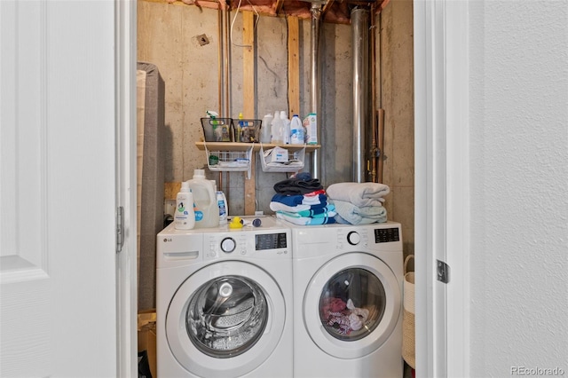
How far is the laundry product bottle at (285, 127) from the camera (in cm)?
190.4
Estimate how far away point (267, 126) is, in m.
1.899
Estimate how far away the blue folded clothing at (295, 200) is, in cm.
160.0
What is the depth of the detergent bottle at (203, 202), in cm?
153.7
